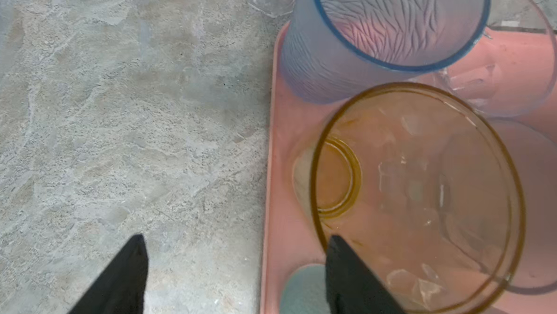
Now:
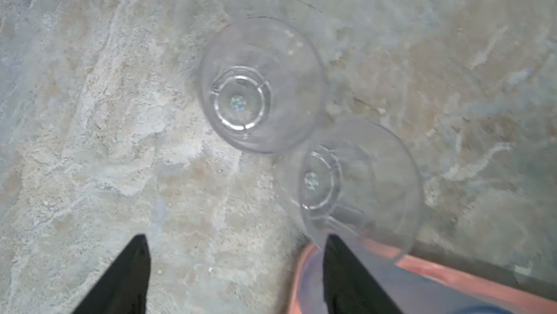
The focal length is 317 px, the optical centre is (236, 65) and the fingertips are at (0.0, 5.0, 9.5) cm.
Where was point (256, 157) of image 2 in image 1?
out of view
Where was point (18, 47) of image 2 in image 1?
out of view
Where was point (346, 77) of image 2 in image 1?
out of view
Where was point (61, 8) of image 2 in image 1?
out of view
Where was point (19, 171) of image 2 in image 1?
[20, 23]
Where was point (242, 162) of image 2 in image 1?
out of view
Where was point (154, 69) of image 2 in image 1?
out of view
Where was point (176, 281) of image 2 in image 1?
[168, 83]
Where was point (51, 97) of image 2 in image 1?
out of view
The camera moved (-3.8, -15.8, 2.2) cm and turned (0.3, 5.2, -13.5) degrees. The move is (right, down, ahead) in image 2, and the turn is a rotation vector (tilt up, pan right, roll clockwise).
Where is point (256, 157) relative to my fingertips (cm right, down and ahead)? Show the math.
Same point in image 1: out of view, so can't triangulate
Depth by eye ≈ 27.7 cm
Right of the camera ≈ 1.7 cm
Down from the camera ≈ 7.5 cm
From the fingertips = (right, down, depth) - fingertips = (1.7, 7.5, 27.7) - (0.0, 5.0, 9.5) = (1.7, 2.5, 18.2) cm
Would closing now pinch that exact spot? no
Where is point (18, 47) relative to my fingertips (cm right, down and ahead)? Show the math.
Same point in image 1: out of view, so can't triangulate
Depth by eye ≈ 26.3 cm
Right of the camera = (x - centre x) · depth / focal length = (18 - 236) · 26.3 / 317 = -18.1 cm
Down from the camera = (y - centre y) · depth / focal length = (47 - 65) · 26.3 / 317 = -1.5 cm
From the fingertips = (right, down, depth) - fingertips = (-18.1, -1.5, 26.3) - (0.0, 5.0, 9.5) = (-18.1, -6.5, 16.8) cm
Would closing now pinch that exact spot? no
